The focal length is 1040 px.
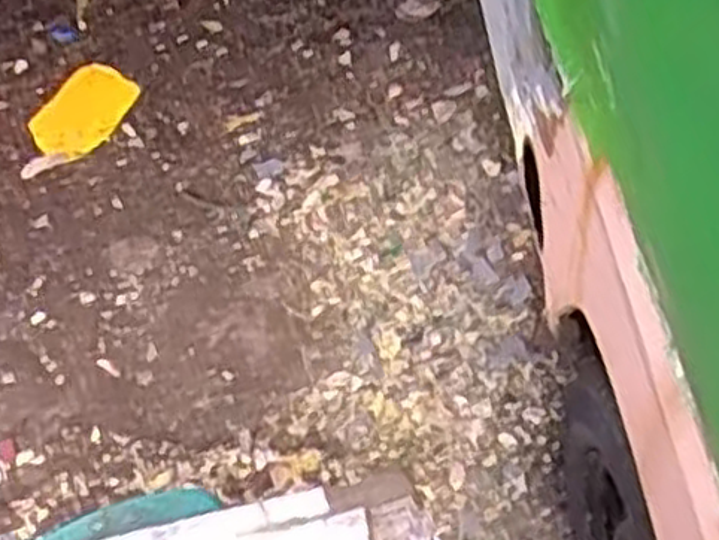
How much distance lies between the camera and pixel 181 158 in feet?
5.600

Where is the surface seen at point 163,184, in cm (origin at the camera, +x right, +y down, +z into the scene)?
(-31.7, -13.9, 167.5)

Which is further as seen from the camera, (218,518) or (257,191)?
(257,191)

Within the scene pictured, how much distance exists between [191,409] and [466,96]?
0.700 meters

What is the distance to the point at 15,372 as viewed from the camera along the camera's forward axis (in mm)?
1493

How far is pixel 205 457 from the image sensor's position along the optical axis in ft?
4.757

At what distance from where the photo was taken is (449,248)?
158.3cm

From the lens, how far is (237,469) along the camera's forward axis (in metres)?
1.440

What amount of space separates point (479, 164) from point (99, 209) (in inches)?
24.03

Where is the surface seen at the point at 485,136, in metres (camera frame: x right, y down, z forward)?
(0.204, -0.216, 1.685)

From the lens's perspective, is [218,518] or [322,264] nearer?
[218,518]

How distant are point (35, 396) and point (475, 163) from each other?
0.760 m

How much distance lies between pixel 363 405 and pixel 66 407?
42.4 centimetres

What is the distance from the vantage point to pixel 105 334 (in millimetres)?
1524

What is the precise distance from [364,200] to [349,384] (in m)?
0.324

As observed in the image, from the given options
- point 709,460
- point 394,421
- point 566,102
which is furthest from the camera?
point 394,421

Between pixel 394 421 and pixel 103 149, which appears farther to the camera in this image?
pixel 103 149

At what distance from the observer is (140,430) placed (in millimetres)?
1461

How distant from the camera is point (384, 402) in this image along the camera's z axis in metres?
1.447

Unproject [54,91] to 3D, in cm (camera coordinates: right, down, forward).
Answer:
(-52.2, -30.5, 177.1)

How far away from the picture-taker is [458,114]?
172.0cm

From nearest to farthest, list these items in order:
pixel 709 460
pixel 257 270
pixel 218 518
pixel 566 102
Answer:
pixel 709 460 < pixel 566 102 < pixel 218 518 < pixel 257 270

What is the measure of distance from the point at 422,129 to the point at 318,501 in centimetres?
89.8
